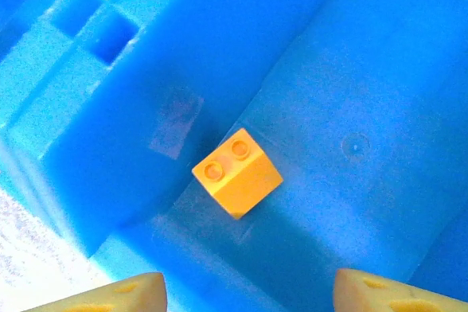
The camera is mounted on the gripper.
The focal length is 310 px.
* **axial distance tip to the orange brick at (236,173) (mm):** 56
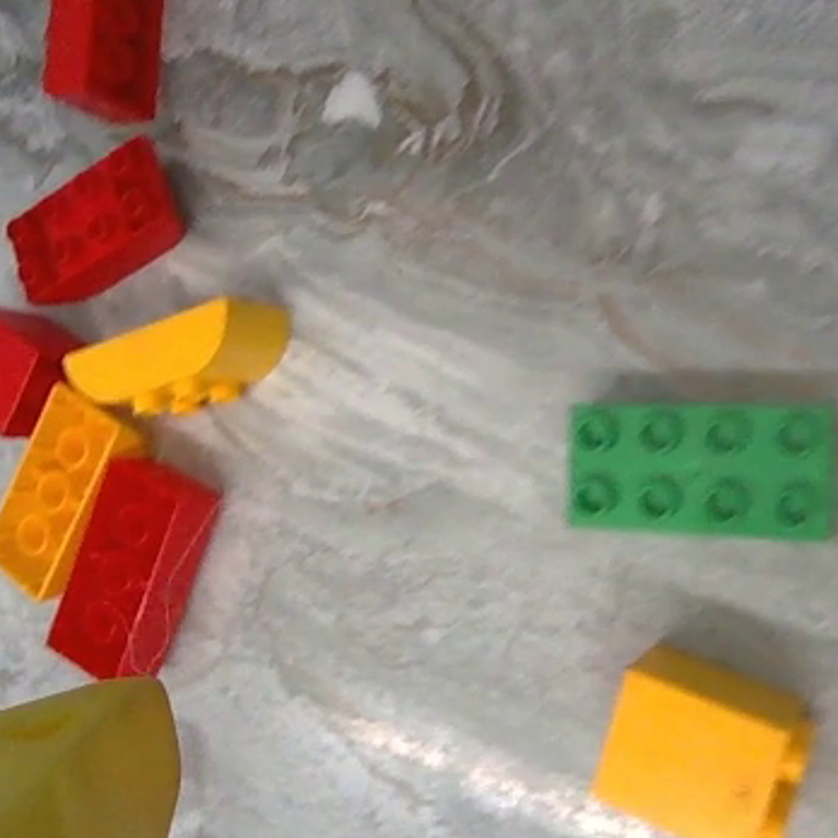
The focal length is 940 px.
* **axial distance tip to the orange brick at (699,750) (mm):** 83
